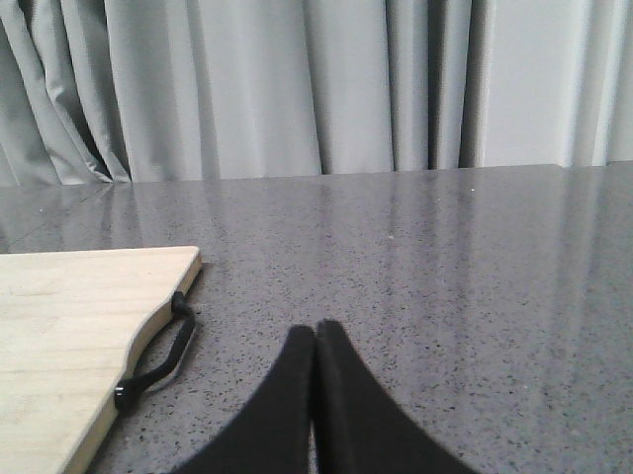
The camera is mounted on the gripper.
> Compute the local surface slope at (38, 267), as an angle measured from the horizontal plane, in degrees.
1 degree
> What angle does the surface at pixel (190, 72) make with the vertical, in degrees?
1 degree
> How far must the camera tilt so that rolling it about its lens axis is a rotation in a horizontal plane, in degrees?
69 degrees
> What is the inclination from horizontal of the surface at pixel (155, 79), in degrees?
88 degrees
